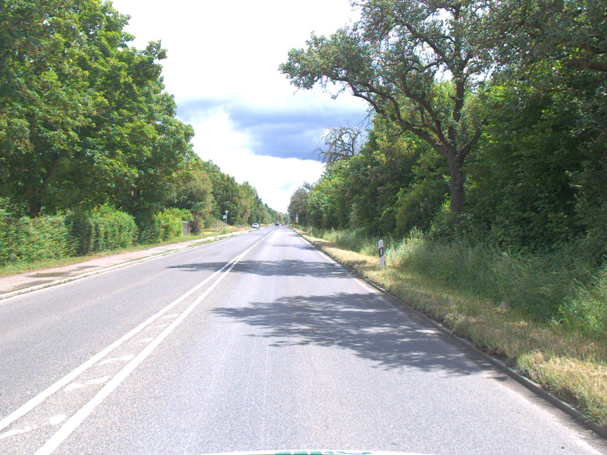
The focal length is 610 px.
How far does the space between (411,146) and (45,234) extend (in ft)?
67.8

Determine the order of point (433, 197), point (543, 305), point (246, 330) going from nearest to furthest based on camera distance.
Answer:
1. point (246, 330)
2. point (543, 305)
3. point (433, 197)

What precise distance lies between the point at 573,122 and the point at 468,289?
4.11 metres

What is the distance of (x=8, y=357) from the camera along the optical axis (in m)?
7.29

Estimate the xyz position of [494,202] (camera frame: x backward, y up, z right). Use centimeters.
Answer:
(-1992, 76, 617)

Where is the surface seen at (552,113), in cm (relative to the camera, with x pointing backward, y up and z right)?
(-1351, 239, 545)

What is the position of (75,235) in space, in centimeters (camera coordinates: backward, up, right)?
(-2939, -38, -1102)

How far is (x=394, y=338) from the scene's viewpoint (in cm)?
861

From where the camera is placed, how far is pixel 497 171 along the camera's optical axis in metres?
19.0

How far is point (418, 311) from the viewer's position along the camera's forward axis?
10868mm

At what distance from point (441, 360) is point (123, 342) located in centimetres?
402

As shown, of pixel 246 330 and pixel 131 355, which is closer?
pixel 131 355

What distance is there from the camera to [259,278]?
17869 mm

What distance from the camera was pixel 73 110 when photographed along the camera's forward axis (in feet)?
67.5

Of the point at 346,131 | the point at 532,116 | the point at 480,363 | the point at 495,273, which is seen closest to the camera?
the point at 480,363

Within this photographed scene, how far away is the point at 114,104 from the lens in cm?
2869

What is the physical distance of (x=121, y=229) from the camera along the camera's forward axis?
37.3 meters

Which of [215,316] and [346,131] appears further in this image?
[346,131]

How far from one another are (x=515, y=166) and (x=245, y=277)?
8.01 meters

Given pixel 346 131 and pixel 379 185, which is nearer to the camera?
pixel 379 185

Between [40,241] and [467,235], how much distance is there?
1706cm

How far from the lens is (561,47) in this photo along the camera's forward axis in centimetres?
753

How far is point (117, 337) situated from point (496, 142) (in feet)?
39.7
